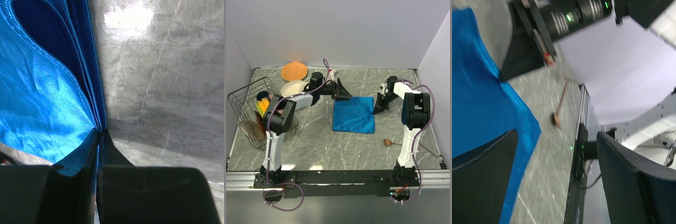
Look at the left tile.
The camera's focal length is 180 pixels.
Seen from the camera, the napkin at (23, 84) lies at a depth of 15.3 centimeters.
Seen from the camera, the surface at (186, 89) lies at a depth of 8.5 centimeters.
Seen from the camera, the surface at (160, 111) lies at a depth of 10.3 centimeters.
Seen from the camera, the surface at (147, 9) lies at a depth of 6.7 centimeters.
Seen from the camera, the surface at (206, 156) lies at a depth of 11.3 centimeters.
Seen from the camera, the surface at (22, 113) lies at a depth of 20.6 centimeters.
